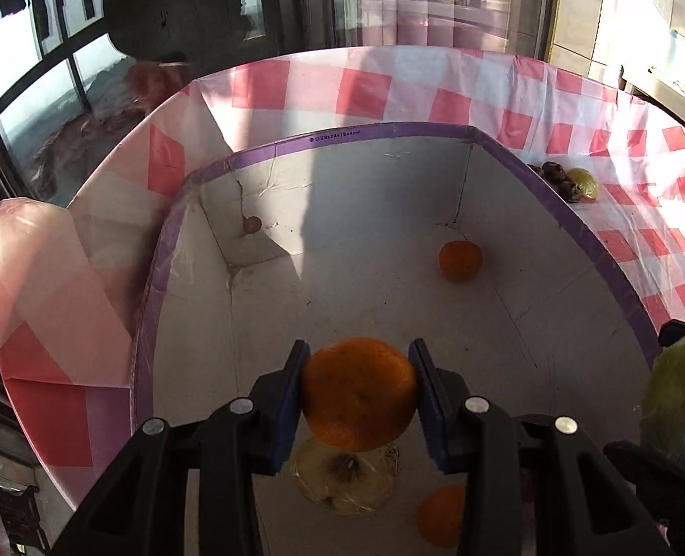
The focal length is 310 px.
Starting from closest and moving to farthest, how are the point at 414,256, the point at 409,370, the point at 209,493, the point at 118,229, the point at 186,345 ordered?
the point at 209,493 < the point at 409,370 < the point at 118,229 < the point at 186,345 < the point at 414,256

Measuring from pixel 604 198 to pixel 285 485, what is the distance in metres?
0.545

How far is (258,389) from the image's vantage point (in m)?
0.091

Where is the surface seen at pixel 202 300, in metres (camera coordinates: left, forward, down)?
(0.101, 0.204, 0.016)

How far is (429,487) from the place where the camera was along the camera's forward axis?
0.167 meters

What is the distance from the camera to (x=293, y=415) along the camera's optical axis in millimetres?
88

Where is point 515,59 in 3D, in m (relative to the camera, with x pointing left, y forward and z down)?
(-0.212, 0.265, -0.276)

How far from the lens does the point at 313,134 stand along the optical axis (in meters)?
0.216

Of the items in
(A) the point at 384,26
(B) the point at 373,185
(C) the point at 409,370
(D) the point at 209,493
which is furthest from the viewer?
(A) the point at 384,26

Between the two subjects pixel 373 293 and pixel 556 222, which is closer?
pixel 556 222

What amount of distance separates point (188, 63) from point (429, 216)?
51.6 cm

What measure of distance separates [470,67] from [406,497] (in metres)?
0.425

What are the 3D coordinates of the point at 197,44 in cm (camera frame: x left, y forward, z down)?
(28.3, 40.3, -43.6)

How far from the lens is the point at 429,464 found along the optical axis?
6.98 inches

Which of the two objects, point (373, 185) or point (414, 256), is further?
point (414, 256)

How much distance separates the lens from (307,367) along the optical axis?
0.099m

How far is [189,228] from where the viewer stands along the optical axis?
195 millimetres

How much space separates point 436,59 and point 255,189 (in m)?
0.247

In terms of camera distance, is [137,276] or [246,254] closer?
[137,276]

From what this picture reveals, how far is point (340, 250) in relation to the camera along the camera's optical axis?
29.5cm

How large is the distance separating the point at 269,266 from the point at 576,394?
28.7cm

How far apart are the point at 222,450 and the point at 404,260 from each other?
247 millimetres

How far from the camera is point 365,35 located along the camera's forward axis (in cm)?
44.3
